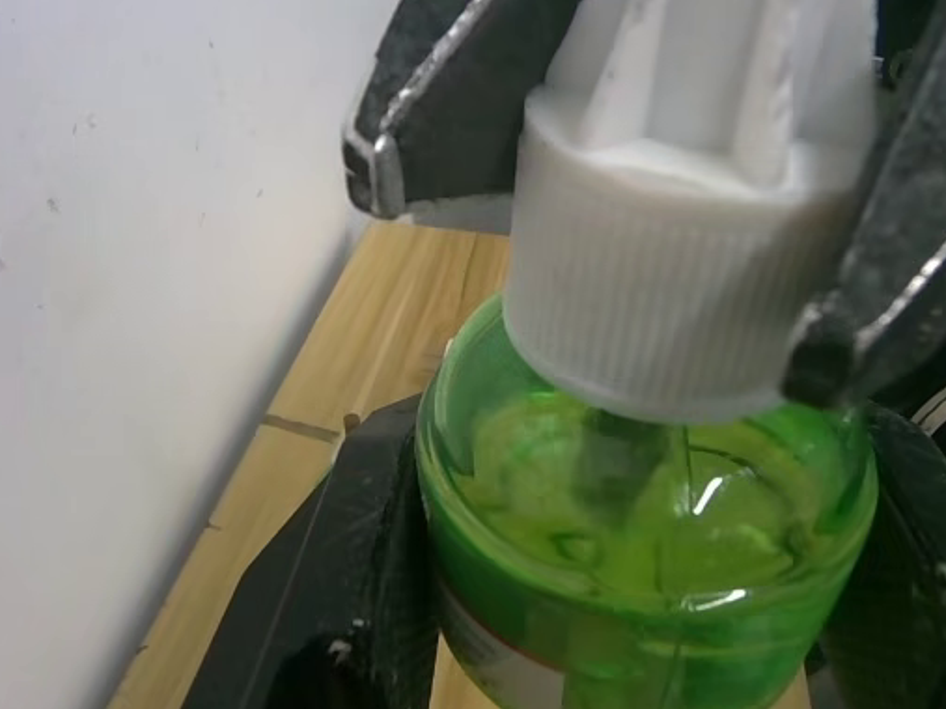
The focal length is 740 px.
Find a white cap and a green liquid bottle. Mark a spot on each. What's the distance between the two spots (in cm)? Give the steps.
White cap: at (696, 140), depth ≈ 5.3 cm
Green liquid bottle: at (642, 575), depth ≈ 5.9 cm
Gap in the image plane ≈ 3.3 cm
Depth gap = 5.9 - 5.3 = 0.6 cm
Distance = √(gap in the image plane² + depth gap²) = √(3.3² + 0.6²) = 3.4 cm
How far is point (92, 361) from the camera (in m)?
0.306
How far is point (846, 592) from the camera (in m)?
0.072
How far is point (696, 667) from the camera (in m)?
0.065
